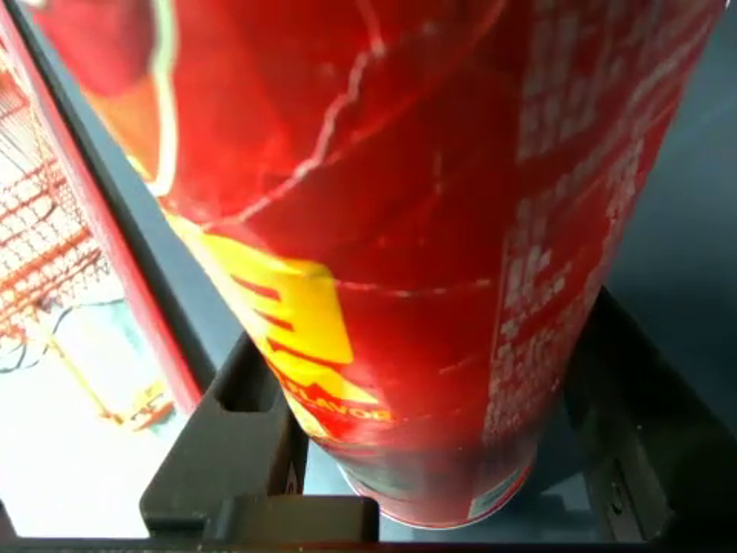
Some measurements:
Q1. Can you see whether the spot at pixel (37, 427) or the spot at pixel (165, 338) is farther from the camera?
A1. the spot at pixel (37, 427)

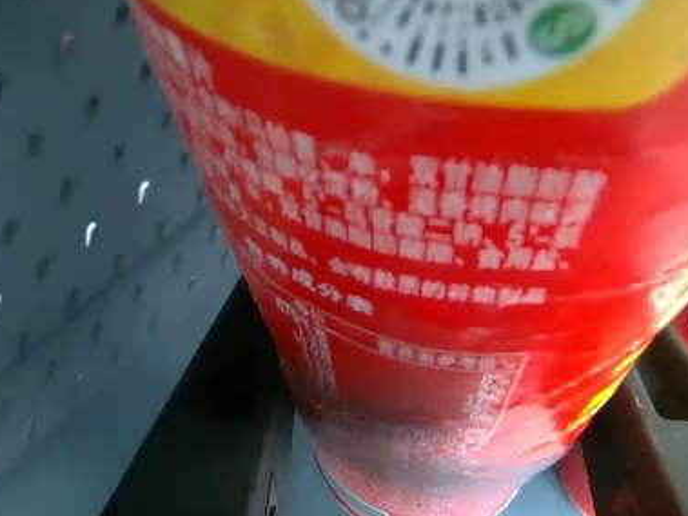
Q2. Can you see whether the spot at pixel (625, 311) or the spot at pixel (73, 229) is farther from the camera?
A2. the spot at pixel (73, 229)

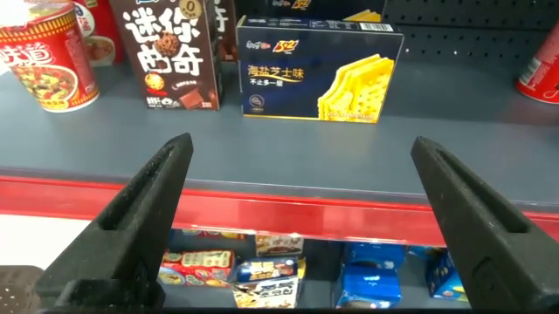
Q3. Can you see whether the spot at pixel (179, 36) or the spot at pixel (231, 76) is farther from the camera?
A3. the spot at pixel (231, 76)

